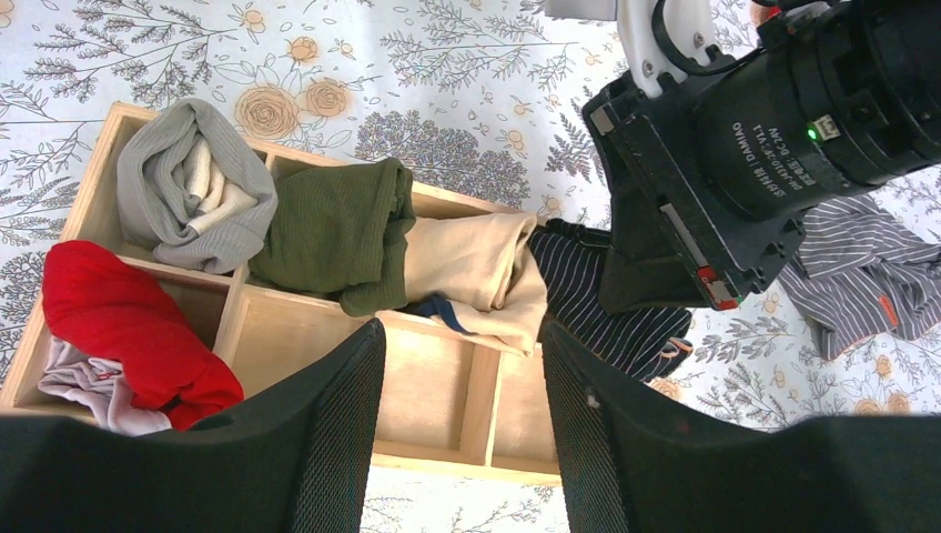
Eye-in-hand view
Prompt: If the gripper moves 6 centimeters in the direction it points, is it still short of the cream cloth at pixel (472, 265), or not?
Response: Yep.

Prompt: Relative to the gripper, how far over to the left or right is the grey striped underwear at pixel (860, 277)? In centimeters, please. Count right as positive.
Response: 35.2

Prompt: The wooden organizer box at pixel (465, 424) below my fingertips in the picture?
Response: Yep.

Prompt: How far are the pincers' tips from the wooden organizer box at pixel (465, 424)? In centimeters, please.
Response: 18.0

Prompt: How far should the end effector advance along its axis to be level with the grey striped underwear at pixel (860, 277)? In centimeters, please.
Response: 18.9

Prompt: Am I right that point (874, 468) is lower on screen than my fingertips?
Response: Yep.

